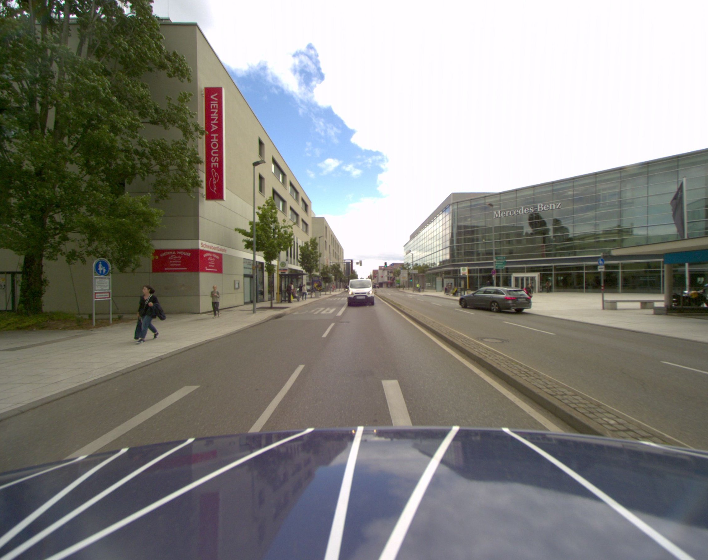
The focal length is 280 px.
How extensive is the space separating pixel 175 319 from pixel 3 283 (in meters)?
10.0

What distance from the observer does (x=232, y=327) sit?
11.6m

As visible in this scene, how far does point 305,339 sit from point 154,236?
11350 millimetres

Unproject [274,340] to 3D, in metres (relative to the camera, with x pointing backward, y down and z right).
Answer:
(-8.89, 1.90, -2.61)

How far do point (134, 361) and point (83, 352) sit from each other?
89.5 inches

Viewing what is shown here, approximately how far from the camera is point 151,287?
1475 centimetres

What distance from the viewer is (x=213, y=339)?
902 centimetres

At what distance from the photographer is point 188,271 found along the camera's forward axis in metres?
14.8

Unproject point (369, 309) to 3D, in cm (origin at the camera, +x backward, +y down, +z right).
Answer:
(-1859, 196, 82)

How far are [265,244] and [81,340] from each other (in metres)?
9.97

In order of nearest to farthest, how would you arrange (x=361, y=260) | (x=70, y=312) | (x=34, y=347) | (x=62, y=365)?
(x=62, y=365), (x=34, y=347), (x=70, y=312), (x=361, y=260)

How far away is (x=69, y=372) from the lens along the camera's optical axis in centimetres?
575

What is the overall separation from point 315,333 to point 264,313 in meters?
7.12

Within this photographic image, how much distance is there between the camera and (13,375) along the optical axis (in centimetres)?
565

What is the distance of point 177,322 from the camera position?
12873 mm

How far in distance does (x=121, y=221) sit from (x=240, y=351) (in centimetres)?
755

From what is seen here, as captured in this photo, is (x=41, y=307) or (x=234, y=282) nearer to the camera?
(x=41, y=307)

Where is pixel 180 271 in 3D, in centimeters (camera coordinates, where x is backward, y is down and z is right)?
(-1476, -43, -913)

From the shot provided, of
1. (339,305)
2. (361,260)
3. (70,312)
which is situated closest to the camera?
(70,312)

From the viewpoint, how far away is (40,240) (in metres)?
9.67

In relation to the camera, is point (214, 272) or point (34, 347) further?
point (214, 272)

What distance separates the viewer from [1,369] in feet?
19.9

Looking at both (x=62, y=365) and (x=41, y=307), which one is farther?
(x=41, y=307)
